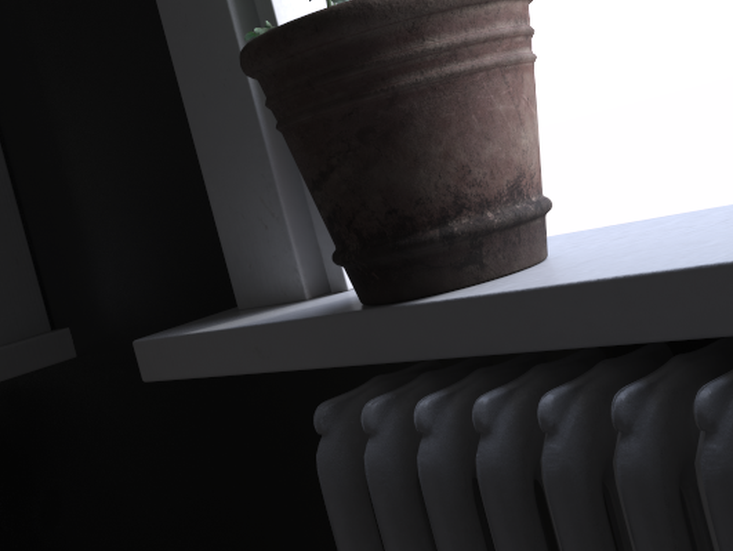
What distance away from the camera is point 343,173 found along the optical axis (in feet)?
4.61

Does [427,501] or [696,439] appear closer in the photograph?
[696,439]

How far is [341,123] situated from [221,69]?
49cm

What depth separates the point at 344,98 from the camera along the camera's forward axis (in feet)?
4.47

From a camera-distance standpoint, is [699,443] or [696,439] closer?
[699,443]

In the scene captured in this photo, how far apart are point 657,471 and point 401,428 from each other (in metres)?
0.35

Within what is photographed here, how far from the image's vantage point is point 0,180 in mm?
2678

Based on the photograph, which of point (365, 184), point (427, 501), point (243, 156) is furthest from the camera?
point (243, 156)

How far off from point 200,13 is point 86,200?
78 cm

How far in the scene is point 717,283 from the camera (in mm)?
1099

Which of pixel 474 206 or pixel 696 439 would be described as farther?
pixel 474 206

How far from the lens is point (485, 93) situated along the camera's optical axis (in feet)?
4.51

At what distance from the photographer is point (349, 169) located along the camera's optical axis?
1398 millimetres

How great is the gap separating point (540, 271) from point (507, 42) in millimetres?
263

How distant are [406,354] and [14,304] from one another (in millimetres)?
1495

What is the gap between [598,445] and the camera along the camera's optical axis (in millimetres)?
1194

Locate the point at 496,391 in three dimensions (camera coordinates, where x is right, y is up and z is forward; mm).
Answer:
(132, -118, 1269)

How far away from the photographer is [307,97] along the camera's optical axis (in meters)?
1.39

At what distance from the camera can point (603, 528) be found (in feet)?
3.89

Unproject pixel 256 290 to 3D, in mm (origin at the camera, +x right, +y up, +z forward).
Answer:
(-170, -23, 1879)

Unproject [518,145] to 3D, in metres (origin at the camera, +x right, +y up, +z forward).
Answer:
(0.17, 0.15, 1.42)

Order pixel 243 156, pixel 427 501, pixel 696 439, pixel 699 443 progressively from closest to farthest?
pixel 699 443, pixel 696 439, pixel 427 501, pixel 243 156

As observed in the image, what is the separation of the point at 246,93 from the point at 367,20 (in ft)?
1.61
